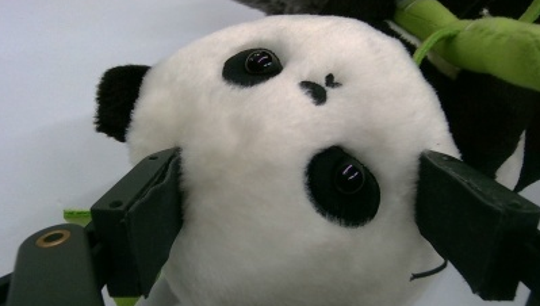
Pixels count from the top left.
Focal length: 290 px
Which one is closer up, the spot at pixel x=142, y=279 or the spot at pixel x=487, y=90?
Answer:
the spot at pixel x=142, y=279
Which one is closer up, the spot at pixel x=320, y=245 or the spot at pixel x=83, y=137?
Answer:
the spot at pixel x=320, y=245
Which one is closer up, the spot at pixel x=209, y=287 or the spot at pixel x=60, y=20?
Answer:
the spot at pixel x=209, y=287
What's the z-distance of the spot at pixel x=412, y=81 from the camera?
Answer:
about 9.2 centimetres
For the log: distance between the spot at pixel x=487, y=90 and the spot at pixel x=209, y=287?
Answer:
about 13.8 centimetres
